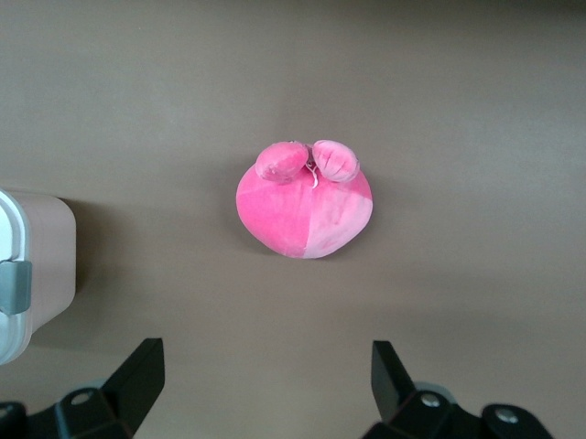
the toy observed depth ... 41.1cm
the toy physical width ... 17.9cm
